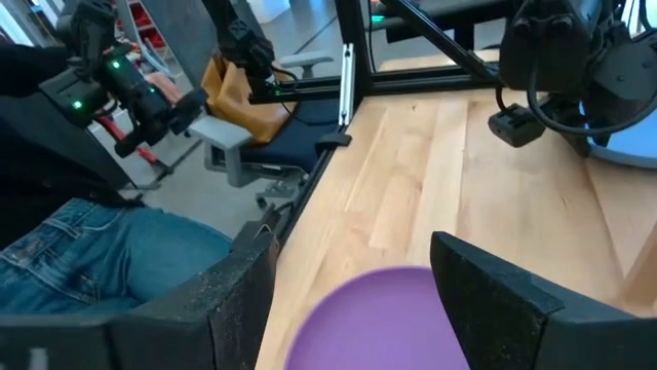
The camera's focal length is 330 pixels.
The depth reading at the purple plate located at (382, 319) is 11.9 inches.
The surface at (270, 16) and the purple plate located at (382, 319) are 200.7 inches apart.
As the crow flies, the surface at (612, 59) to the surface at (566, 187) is 5.7 inches.
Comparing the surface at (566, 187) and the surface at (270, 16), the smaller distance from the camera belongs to the surface at (566, 187).
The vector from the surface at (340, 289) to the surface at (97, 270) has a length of 17.4 inches.
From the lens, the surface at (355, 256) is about 14.7 inches away.
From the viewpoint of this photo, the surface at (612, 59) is 11.1 inches away.
